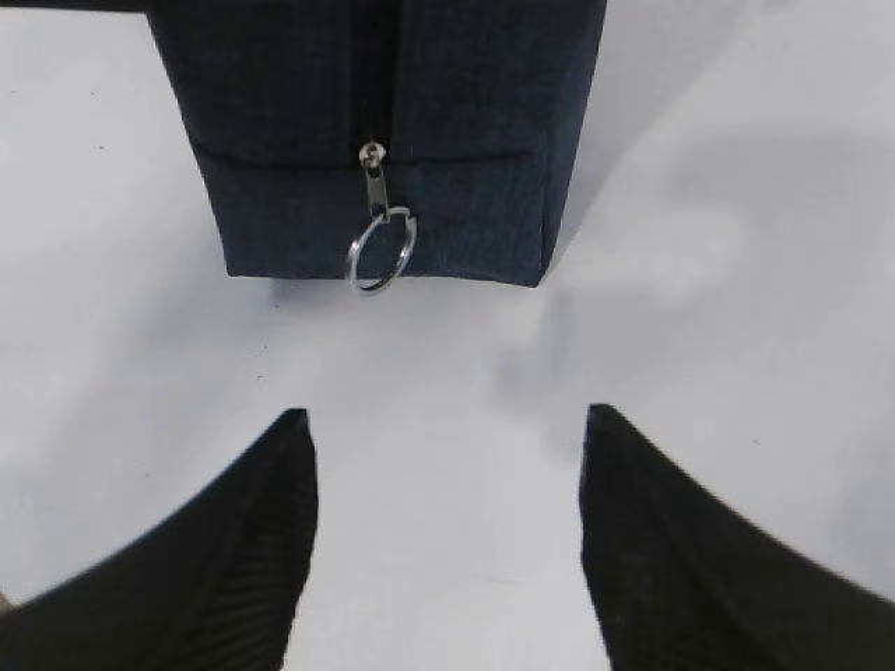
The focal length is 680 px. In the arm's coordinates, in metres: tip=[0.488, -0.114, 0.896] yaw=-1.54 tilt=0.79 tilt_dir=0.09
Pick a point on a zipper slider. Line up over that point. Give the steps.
Zipper slider: at (371, 153)
Going straight down, the gripper lands at: (462, 509)
Error right in the picture ≈ -0.021 m
Error up in the picture ≈ 0.090 m
Picture right, in the arm's axes = (cos(yaw), sin(yaw)) = (cos(-1.54), sin(-1.54)) = (0.031, -1.000)
Picture up, in the arm's axes = (-sin(yaw), cos(yaw)) = (1.000, 0.031)
Move = error right · picture right + error up · picture up = -0.021 · (0.031, -1.000) + 0.090 · (1.000, 0.031) = (0.089, 0.024) m
Target = tip + move = (0.488, -0.114) + (0.089, 0.024) = (0.577, -0.090) m
Length of the move = √(0.089² + 0.024²) = 0.092 m
Lined up to begin with (within 0.02 m)? 0.092 ≥ 0.02, so no
